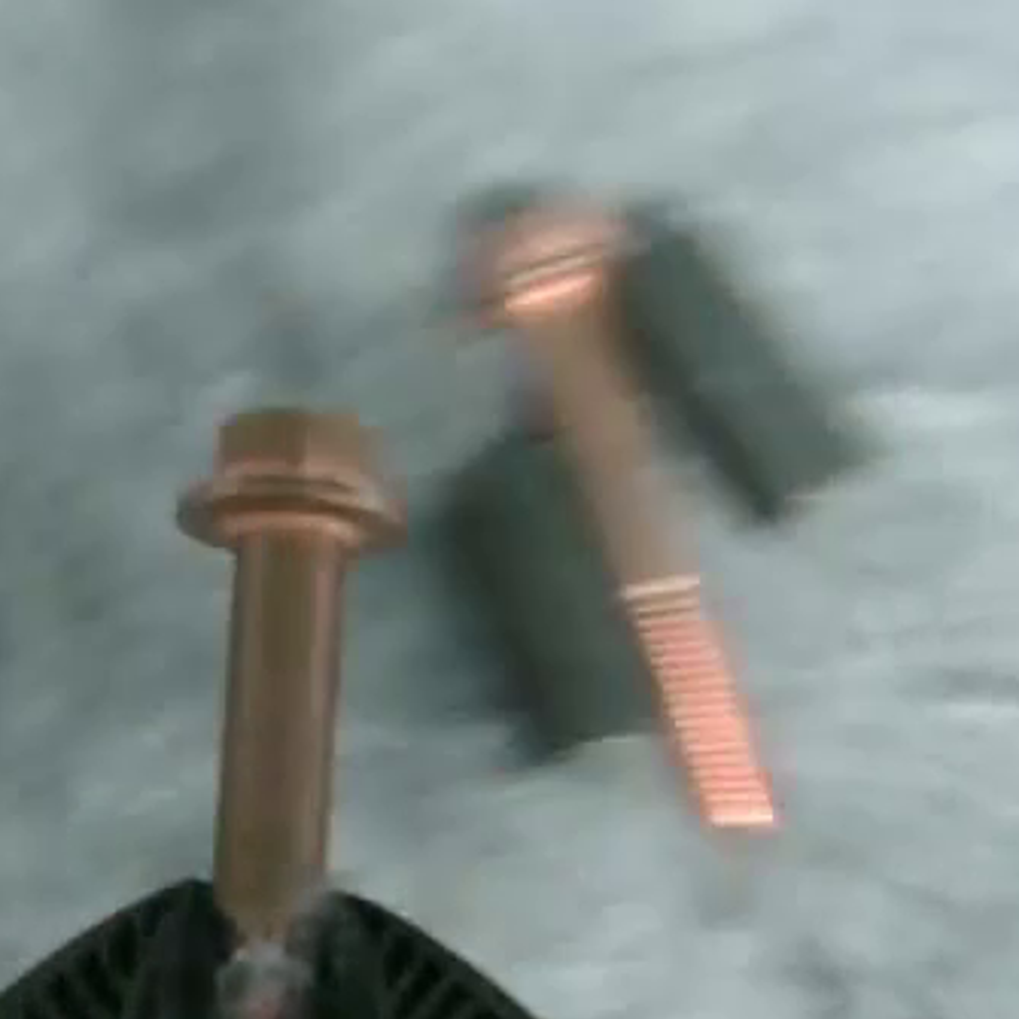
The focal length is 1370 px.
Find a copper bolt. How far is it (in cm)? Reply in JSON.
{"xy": [542, 266], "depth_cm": 15.6}
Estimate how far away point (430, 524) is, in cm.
16.0
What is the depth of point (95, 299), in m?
0.161
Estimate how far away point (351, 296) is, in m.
0.164
